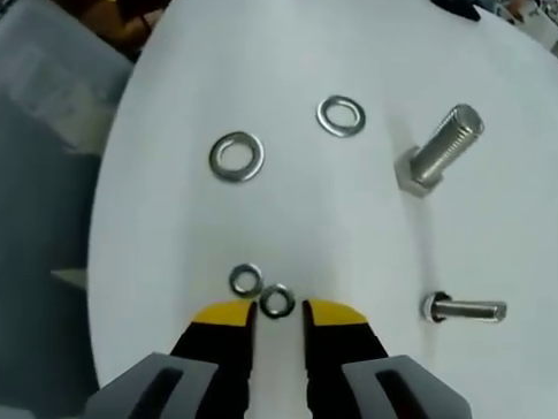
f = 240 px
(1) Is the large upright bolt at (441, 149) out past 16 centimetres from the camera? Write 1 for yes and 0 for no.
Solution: 0
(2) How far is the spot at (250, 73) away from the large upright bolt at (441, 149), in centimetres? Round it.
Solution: Approximately 15 centimetres.
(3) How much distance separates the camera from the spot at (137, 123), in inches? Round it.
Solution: Maybe 7 inches.
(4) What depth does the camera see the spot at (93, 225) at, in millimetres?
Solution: Around 145 millimetres.
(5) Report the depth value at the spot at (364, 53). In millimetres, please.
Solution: 181 millimetres.
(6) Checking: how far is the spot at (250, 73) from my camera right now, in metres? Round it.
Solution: 0.18 metres from the camera.
